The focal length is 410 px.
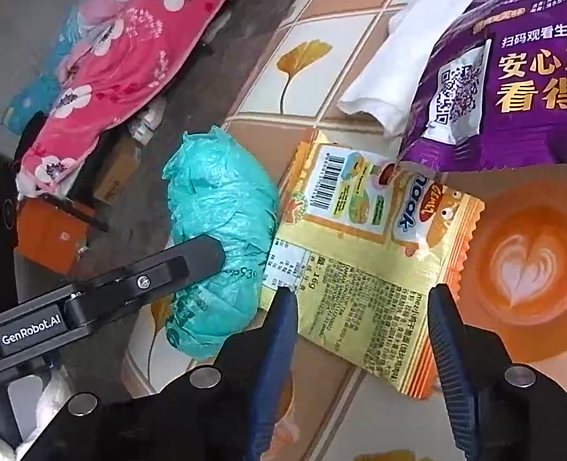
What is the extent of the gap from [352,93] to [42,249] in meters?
2.15

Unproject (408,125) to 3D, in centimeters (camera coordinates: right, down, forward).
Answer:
(4.1, -3.5, 12.9)

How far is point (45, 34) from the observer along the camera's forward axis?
3055mm

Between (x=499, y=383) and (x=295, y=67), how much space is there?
26.6 cm

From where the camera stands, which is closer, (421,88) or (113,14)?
(421,88)

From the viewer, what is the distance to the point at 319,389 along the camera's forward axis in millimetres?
167

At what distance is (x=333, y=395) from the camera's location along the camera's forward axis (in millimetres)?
161

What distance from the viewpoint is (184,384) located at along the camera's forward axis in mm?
83

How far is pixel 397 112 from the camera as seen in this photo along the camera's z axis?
179 mm

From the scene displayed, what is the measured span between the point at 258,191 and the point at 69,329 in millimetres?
108

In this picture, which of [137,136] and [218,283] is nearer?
[218,283]

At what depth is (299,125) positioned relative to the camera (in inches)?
9.89

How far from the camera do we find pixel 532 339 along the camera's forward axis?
0.12 metres

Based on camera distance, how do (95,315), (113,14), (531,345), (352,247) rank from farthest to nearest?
(113,14)
(352,247)
(95,315)
(531,345)

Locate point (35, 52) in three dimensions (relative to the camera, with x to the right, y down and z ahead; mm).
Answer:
(-2384, -1529, 3043)

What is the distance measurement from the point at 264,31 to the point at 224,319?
1675 mm

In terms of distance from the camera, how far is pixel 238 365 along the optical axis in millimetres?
90

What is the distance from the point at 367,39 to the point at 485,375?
23.2 centimetres

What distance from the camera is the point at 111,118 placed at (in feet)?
5.77

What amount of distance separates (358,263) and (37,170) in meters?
1.93

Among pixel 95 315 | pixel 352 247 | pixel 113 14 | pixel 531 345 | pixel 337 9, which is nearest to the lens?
pixel 531 345

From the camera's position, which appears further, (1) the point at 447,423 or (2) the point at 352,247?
(2) the point at 352,247

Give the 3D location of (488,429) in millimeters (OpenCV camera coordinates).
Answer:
(36, 38, 63)
